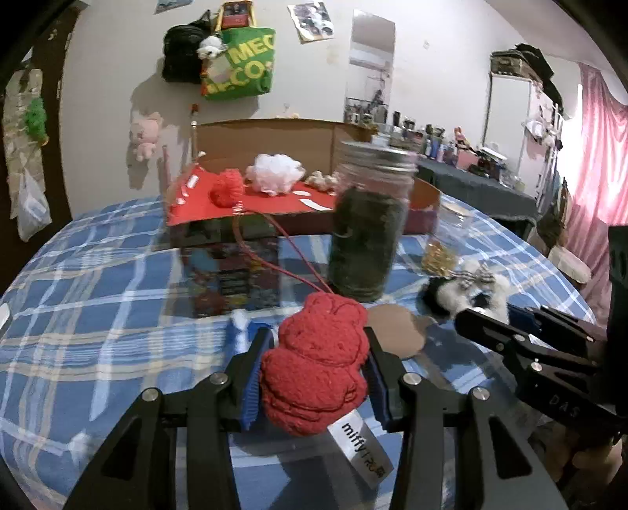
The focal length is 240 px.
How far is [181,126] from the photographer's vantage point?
0.930 m

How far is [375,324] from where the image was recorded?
0.174m

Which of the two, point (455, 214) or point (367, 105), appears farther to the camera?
point (367, 105)

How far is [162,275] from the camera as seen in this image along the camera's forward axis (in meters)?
0.204

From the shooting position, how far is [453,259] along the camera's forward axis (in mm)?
237

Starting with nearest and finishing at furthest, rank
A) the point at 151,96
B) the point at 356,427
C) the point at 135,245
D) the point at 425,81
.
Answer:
the point at 356,427
the point at 135,245
the point at 151,96
the point at 425,81

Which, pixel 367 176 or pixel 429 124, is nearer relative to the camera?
pixel 367 176

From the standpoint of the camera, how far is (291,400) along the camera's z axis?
0.075m

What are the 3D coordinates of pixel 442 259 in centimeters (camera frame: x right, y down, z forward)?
(14.1, -1.5, 23.8)

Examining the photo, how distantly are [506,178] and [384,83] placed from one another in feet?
3.165

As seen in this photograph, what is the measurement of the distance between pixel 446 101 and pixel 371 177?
5.972 ft

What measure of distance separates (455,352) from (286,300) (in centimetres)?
14.5

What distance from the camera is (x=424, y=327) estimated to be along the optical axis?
0.567ft

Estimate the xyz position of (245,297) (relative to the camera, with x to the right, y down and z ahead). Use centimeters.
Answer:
(-5.1, 1.9, 17.3)

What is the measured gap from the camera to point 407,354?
0.505 feet

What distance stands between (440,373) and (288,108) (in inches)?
52.48

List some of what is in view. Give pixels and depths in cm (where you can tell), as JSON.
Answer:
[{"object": "blue plaid tablecloth", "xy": [98, 334]}, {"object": "brown disc", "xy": [392, 330], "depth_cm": 16.9}, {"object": "red knitted toy", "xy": [314, 365], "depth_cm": 8.3}, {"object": "red yarn ball", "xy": [227, 188], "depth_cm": 32.9}]

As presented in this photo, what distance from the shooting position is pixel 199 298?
0.526ft
